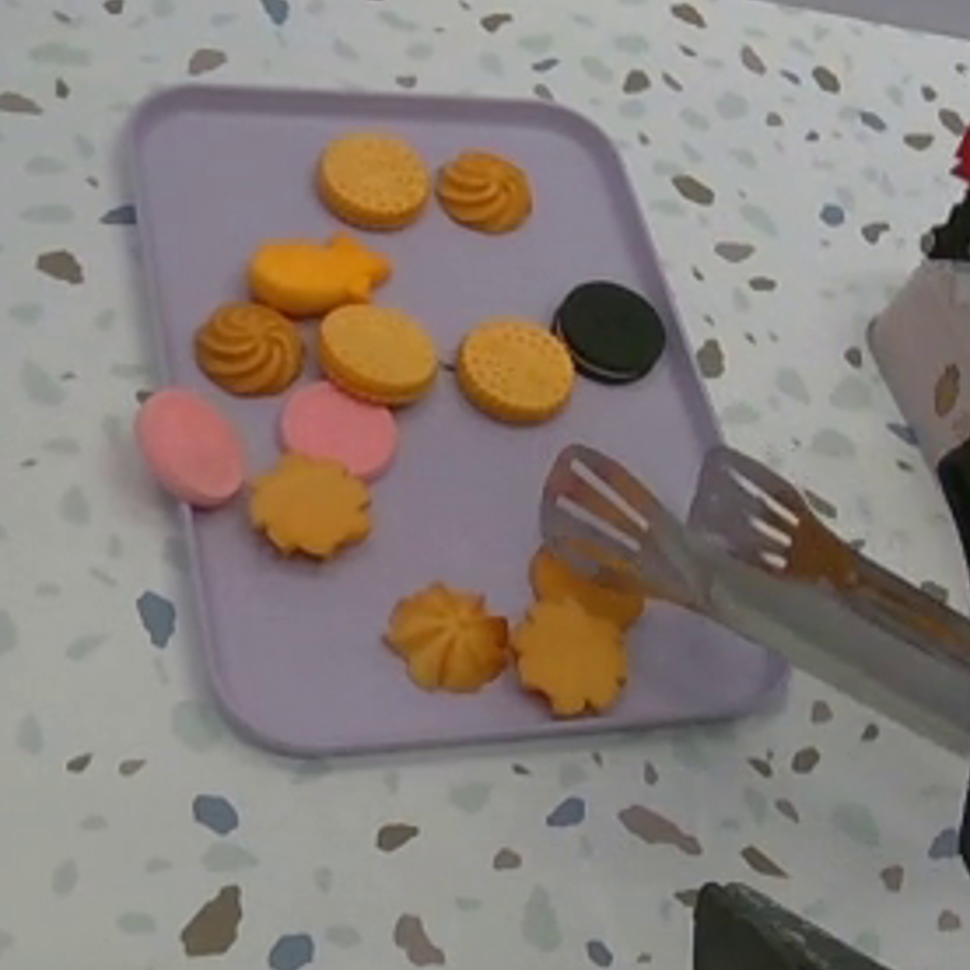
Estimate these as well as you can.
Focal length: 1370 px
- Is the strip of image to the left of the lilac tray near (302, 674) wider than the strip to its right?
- No.
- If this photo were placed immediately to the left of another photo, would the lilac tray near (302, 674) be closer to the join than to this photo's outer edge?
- No.
